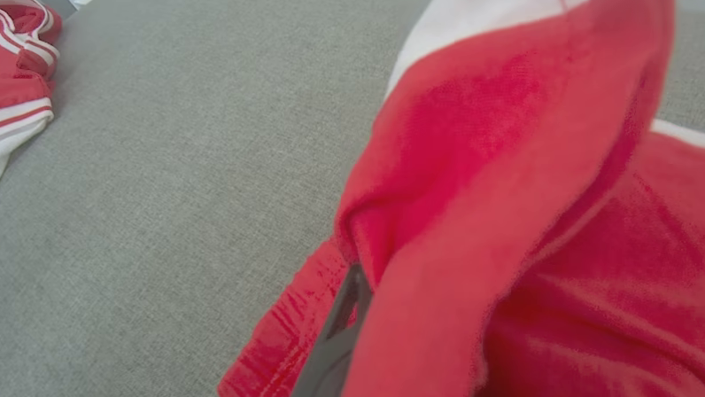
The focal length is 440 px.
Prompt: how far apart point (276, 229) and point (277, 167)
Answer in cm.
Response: around 4.0cm

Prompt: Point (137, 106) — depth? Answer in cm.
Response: around 31.9cm

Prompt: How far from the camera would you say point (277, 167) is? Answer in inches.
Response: around 9.3in

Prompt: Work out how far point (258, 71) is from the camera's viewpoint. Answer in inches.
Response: around 11.7in

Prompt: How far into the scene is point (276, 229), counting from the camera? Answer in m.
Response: around 0.210m

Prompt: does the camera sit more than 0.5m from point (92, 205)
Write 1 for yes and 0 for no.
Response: 0

